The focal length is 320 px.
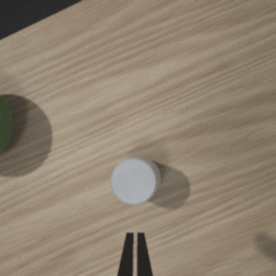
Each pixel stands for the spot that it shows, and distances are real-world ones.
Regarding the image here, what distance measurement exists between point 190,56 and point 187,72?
13 mm

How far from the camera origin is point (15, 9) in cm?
105.9

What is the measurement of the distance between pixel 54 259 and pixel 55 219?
31mm

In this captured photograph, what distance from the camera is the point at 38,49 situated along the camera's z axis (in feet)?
0.881

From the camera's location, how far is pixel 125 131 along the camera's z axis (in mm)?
255

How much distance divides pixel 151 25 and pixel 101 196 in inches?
5.55

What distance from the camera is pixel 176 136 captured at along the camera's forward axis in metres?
0.249

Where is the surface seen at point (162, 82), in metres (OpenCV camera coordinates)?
(0.020, -0.044, 0.253)

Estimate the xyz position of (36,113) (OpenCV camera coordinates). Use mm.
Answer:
(-83, -20, 266)

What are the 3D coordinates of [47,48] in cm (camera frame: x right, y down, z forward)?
(-7.5, -7.4, 26.8)

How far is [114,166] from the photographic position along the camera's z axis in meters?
0.254

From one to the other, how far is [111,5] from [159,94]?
8.4cm

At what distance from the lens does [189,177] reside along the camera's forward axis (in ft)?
0.807

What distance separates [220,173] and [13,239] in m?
0.174

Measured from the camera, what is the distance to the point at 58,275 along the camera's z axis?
10.03 inches

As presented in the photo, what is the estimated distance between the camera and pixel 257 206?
238mm

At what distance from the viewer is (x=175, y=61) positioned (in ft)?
0.829
